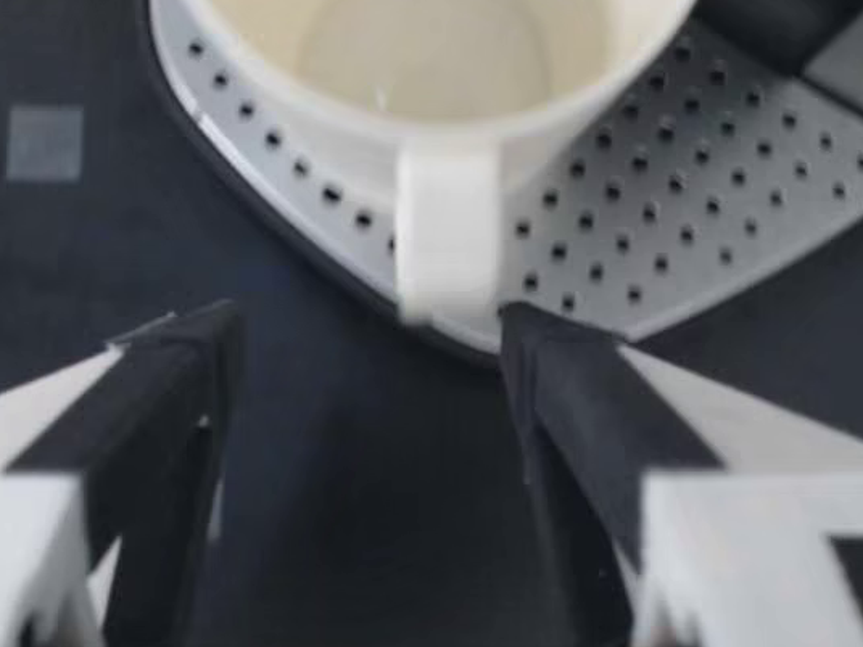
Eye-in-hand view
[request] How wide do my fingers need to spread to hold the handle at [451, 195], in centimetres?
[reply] 1.5
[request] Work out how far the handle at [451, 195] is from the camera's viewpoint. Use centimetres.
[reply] 14.7
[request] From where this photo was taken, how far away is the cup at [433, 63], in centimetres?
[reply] 22.8
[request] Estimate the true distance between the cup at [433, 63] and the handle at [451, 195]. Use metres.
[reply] 0.090
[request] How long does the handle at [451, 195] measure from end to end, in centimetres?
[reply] 2.5
